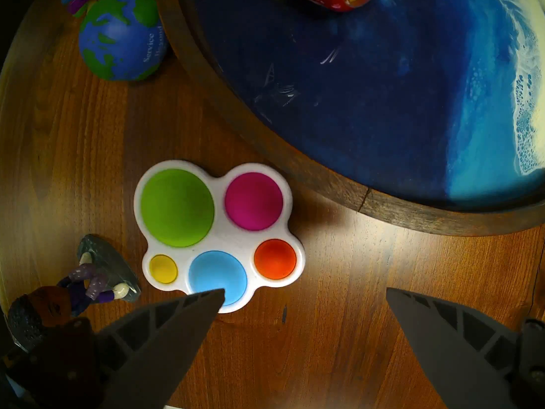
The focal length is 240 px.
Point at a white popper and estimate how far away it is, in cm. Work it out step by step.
Position in the image: (217, 235)
Opposite edges: (211, 176), (231, 312)
Size in pixels = sqrt((231 - 211)**2 + (312 - 176)**2) = 137 px
Physical size ~ 11.0 cm
Depth = focal length * physical size / size in pixels = 240 * 11.0 / 137 = 19.3 cm
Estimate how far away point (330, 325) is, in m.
0.207
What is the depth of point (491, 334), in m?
0.063
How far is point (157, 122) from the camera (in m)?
0.171
